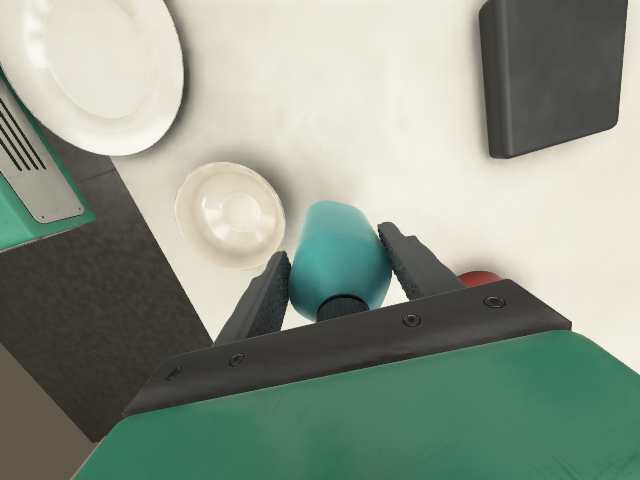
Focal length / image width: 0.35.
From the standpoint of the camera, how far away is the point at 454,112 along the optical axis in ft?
0.902

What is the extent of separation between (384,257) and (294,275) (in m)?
0.055

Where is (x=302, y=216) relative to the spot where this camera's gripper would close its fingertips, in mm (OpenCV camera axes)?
(-34, -40, 137)

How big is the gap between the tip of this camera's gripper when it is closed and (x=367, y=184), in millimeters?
151

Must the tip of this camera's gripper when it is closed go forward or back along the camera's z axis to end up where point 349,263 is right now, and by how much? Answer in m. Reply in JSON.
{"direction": "back", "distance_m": 0.051}

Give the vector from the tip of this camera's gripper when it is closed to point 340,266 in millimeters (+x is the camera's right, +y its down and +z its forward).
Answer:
(0, 6, -53)

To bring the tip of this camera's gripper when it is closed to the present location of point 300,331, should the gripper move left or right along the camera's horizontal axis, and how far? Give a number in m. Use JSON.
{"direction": "left", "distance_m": 0.017}

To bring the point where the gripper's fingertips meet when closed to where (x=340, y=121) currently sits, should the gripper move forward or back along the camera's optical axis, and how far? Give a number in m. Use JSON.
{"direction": "forward", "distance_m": 0.097}

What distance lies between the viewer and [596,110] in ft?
0.784

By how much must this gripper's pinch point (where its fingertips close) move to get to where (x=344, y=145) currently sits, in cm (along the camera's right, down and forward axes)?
(1.8, -12.1, 10.6)

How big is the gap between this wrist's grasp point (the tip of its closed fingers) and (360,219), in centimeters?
3.4

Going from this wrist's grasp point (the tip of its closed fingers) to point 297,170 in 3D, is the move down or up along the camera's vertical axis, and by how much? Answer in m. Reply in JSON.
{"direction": "up", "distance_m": 0.095}

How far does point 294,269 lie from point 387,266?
2.19 inches

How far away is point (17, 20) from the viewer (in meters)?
0.250

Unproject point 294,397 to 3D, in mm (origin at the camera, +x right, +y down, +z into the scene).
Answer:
(-5, 34, 53)

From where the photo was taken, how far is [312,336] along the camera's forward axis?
0.230 feet

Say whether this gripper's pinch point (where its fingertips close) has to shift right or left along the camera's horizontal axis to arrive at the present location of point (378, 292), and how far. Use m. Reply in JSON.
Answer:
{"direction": "right", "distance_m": 0.022}

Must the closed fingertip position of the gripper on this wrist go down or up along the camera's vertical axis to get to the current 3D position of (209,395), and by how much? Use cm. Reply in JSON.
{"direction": "down", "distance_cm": 3.0}

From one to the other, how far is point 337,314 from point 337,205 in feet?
0.414

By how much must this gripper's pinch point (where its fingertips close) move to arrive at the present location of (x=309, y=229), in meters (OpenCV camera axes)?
(-0.018, -0.016, -0.022)
